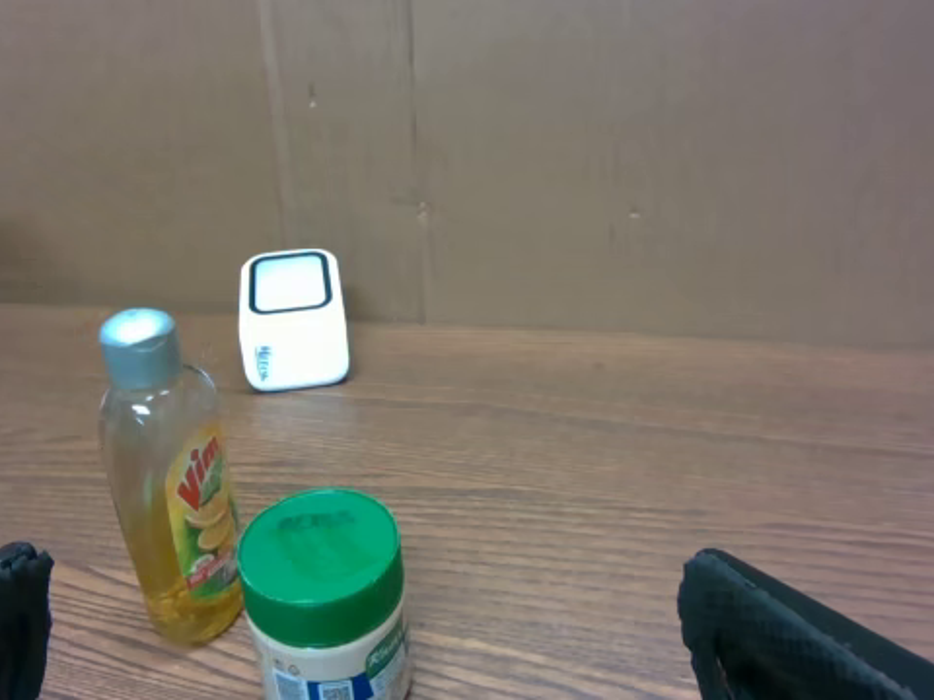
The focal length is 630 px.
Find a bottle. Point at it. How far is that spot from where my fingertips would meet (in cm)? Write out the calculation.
Where the fingertips would meet: pixel (378, 578), depth: about 9.5 cm
Bottle: pixel (162, 446), depth: about 27.1 cm
Ahead = object depth - fingertip depth = 27.1 - 9.5 = 17.6 cm
Right of the fingertips: about -9.3 cm
Down from the fingertips: about 0.8 cm
Straight-line distance = sqrt(ahead^2 + right^2 + down^2) = sqrt(17.6^2 + (-9.3)^2 + 0.8^2) = 19.9 cm
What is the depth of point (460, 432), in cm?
46.4
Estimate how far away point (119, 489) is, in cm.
28.1
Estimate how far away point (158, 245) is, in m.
0.732
